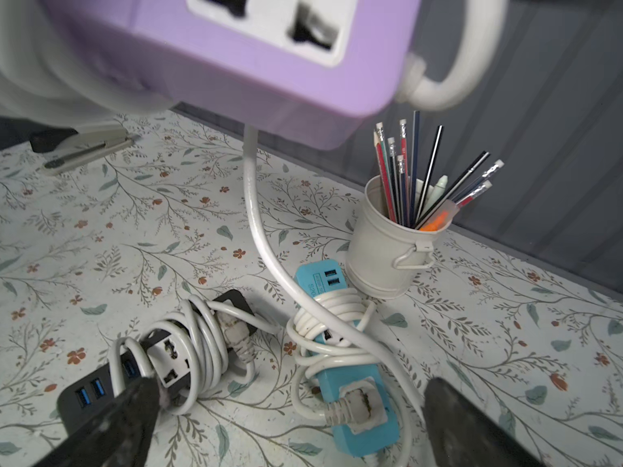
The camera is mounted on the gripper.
1. can u tell if the black power strip at pixel (86, 399) is left or right of gripper
Reply in plain English.
Hmm, left.
2. Should the hand be moved left or right to match up with the blue power strip at pixel (355, 434)? Reply in plain English.
From what I can see, right.
3. Suppose you drive the end effector forward by 4 cm. Would you still come up short of the blue power strip at pixel (355, 434)? Yes or no?
Yes
4. Up or down in the image to point at the black power strip at pixel (86, 399)? Reply in plain English.
Go down.
